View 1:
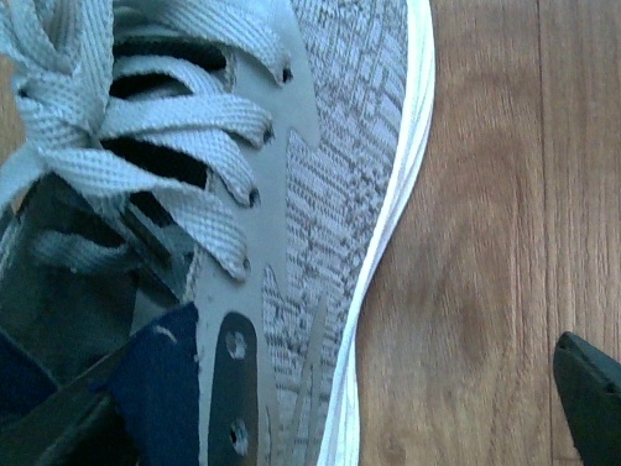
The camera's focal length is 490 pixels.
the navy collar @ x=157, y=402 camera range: 6.9 centimetres
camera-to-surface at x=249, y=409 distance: 8.4 centimetres
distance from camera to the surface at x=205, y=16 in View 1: 9.5 centimetres
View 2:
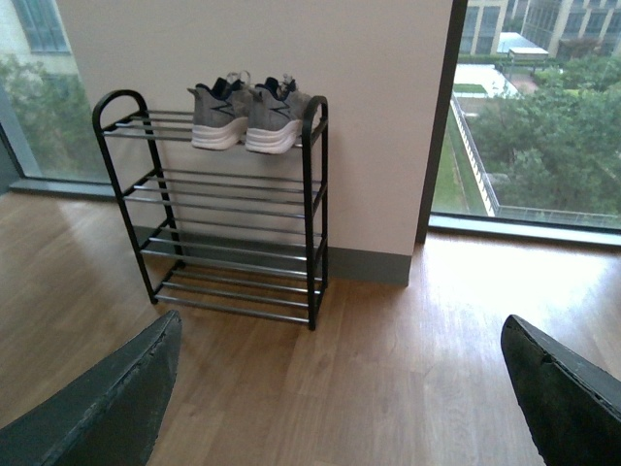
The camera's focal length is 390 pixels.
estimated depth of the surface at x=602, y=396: 7.1 centimetres
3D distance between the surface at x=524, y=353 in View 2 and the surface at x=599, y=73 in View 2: 131.0 centimetres
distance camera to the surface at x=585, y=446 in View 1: 8.8 centimetres
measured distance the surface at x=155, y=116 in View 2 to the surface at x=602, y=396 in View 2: 102.5 centimetres
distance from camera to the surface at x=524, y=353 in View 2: 9.0 centimetres
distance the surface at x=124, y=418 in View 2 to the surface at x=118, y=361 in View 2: 1.1 centimetres
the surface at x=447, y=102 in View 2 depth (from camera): 93.3 centimetres
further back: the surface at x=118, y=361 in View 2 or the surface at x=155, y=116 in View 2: the surface at x=155, y=116 in View 2
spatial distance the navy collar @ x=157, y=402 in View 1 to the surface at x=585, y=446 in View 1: 7.6 centimetres
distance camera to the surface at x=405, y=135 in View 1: 13.5 centimetres
